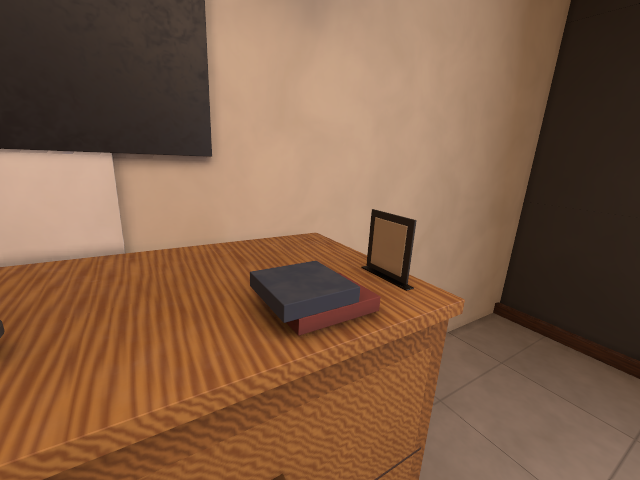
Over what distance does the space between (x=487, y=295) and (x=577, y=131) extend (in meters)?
1.303

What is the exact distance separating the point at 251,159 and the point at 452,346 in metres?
1.824

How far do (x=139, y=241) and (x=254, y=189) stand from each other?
0.430 meters

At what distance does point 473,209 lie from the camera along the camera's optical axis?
200.0 cm

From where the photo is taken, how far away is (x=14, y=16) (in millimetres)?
700

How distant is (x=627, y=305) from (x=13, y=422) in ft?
9.168

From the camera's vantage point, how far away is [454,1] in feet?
4.761

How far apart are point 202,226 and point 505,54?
1955mm

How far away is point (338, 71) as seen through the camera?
1219 millimetres

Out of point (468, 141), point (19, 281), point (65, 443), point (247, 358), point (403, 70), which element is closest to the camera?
point (65, 443)

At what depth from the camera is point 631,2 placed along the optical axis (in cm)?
175.5

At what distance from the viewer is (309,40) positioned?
1123 mm

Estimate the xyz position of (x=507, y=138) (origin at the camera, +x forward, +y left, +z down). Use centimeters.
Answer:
(200.0, -124.7, -67.5)

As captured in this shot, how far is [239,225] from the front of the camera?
45.77 inches

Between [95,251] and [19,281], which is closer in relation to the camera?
[19,281]

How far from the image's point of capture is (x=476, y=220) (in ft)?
6.740

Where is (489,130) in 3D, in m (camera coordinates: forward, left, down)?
(1.870, -1.054, -0.681)

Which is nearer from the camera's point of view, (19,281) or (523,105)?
(19,281)

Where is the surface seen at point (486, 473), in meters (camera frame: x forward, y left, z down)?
(1.235, -0.684, 0.959)

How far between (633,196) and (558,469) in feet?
5.354

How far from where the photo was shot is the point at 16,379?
0.423m

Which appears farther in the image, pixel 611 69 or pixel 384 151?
pixel 611 69

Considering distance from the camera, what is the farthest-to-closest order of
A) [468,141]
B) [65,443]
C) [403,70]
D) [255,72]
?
1. [468,141]
2. [403,70]
3. [255,72]
4. [65,443]
